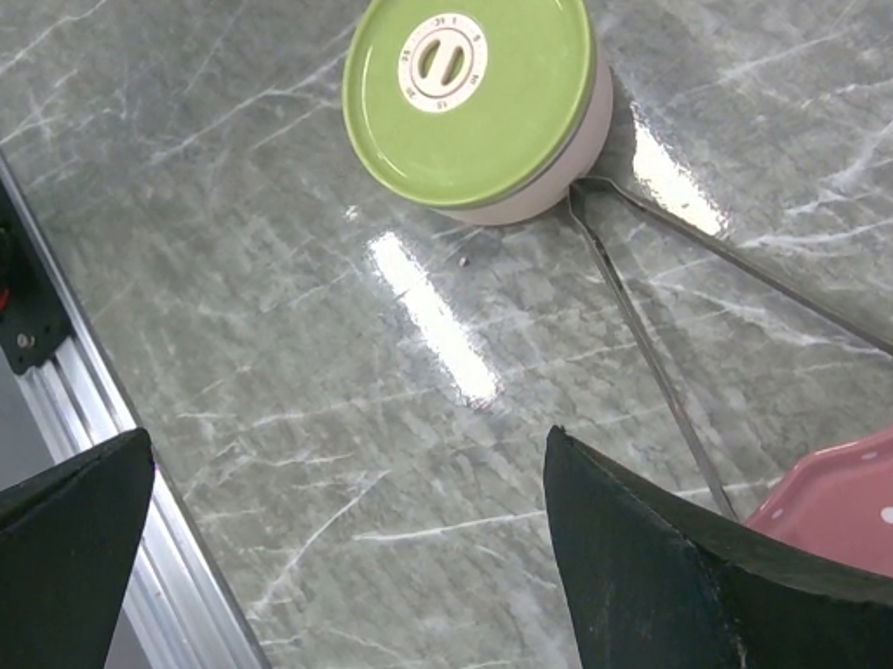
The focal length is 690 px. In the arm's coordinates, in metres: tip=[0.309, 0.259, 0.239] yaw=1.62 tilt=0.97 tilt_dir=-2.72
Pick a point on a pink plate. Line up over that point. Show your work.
Pink plate: at (839, 506)
Spot straight below the gripper: (571, 400)
Gap right in the picture ≈ 0.114 m
Gap up in the picture ≈ -0.041 m
Picture right, in the arm's axes = (cos(yaw), sin(yaw)) = (cos(1.62), sin(1.62)) = (-0.049, 0.999)
Picture up, in the arm's axes = (-sin(yaw), cos(yaw)) = (-0.999, -0.049)
Move = gap right × picture right + gap up × picture up = 0.114 × (-0.049, 0.999) + (-0.041) × (-0.999, -0.049) = (0.035, 0.116) m
Target = tip + move = (0.309, 0.259) + (0.035, 0.116) = (0.344, 0.375) m
Length of the move = √(0.035² + 0.116²) = 0.121 m
Lined up before the move (within 0.02 m)? 0.121 ≥ 0.02, so no
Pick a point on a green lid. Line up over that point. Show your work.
Green lid: at (469, 70)
Spot straight below the gripper: (571, 400)
Gap right in the picture ≈ -0.028 m
Gap up in the picture ≈ 0.147 m
Picture right, in the arm's axes = (cos(yaw), sin(yaw)) = (cos(1.62), sin(1.62)) = (-0.049, 0.999)
Picture up, in the arm's axes = (-sin(yaw), cos(yaw)) = (-0.999, -0.049)
Move = gap right × picture right + gap up × picture up = -0.028 × (-0.049, 0.999) + 0.147 × (-0.999, -0.049) = (-0.145, -0.035) m
Target = tip + move = (0.309, 0.259) + (-0.145, -0.035) = (0.164, 0.224) m
Length of the move = √((-0.145)² + (-0.035)²) = 0.149 m
Lined up before the move (within 0.02 m)? 0.149 ≥ 0.02, so no
